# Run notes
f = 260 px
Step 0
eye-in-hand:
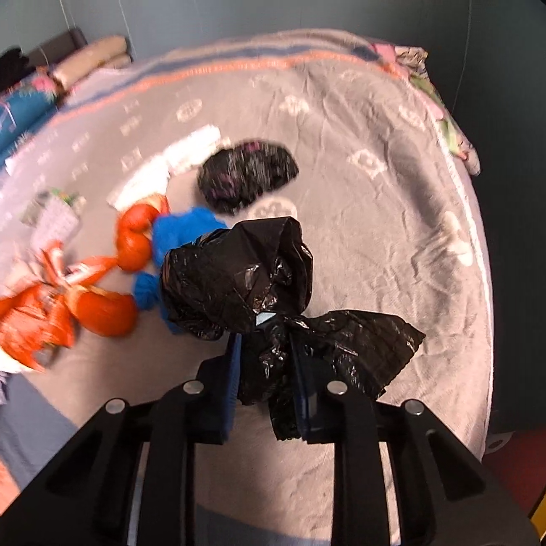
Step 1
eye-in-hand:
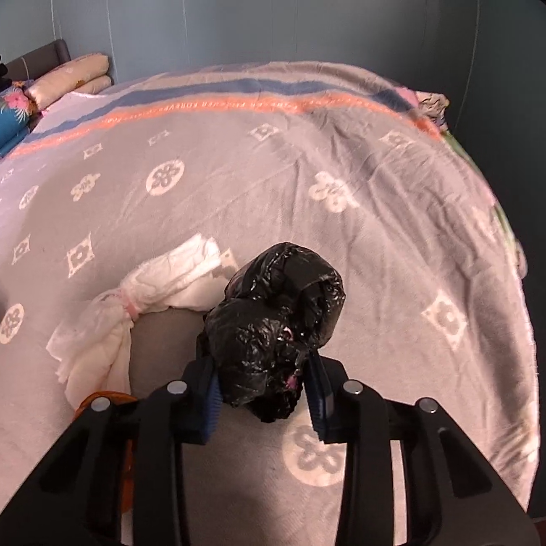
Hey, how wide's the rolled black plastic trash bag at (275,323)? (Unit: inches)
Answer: 2
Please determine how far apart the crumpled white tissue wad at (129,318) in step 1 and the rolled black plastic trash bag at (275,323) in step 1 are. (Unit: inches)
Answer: 4
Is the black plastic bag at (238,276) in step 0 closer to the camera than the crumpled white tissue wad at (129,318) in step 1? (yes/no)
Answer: yes
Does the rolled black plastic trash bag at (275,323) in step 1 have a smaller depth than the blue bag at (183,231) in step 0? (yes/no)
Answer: yes
